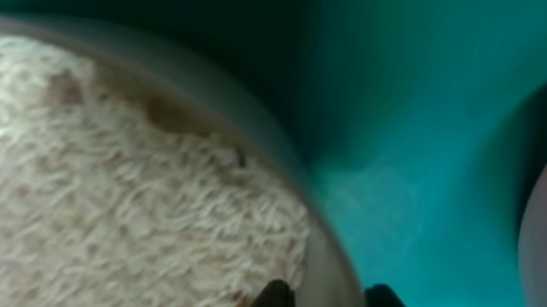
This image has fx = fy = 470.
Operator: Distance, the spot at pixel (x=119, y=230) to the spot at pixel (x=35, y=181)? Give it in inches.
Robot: 0.9 in
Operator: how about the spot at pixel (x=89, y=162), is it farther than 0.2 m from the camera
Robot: no
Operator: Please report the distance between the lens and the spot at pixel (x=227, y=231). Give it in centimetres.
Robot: 11.5 cm
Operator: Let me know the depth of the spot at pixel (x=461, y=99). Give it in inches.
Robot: 4.2 in
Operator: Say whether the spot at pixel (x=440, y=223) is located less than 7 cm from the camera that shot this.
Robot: no
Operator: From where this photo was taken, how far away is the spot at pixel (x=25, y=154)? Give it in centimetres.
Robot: 11.1 cm
